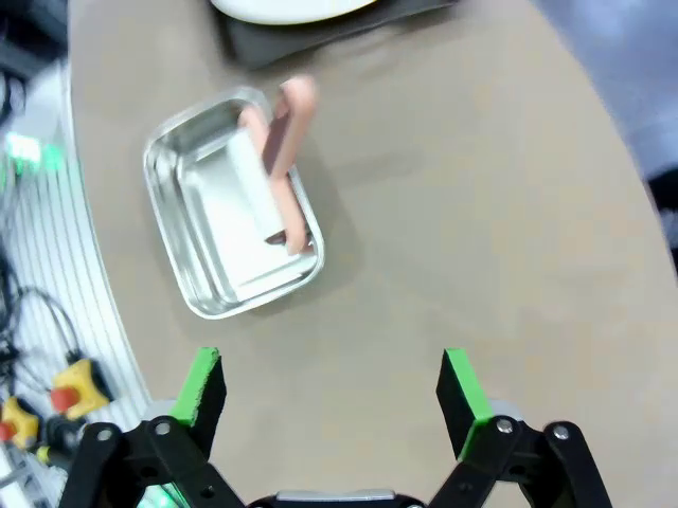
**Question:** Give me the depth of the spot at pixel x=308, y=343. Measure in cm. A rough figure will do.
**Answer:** around 35 cm

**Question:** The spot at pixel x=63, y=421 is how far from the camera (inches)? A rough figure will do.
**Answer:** around 20 in

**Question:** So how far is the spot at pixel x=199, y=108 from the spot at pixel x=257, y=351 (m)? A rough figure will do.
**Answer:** around 0.23 m

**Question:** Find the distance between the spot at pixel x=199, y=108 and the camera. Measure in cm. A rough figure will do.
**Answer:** around 32 cm

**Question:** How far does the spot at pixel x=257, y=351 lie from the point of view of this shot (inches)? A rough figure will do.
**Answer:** around 14 in

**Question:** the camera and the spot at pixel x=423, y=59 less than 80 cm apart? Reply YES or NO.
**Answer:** YES

